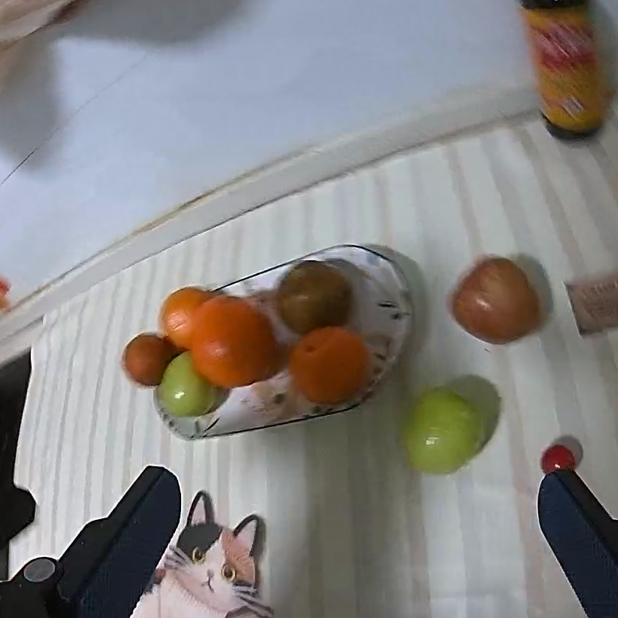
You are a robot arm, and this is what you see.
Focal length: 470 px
Prompt: Is it accurate to tell a viewer of this photo that the green apple at x=444, y=430 sits on the right side of the dark sauce bottle at x=563, y=26?
Response: no

Prompt: Is the x-value of the small red cherry tomato at x=559, y=456 larger than that of the green apple at x=444, y=430 in the image?
Response: yes

Prompt: For a loop over y counting down from height-1 in top-left-origin pixel coordinates, which is reached first, the green apple at x=444, y=430 or the reddish apple at x=495, y=299?
Response: the green apple

Prompt: Would it be wrong to say the small red cherry tomato at x=559, y=456 is in the right half of the picture?
Response: no

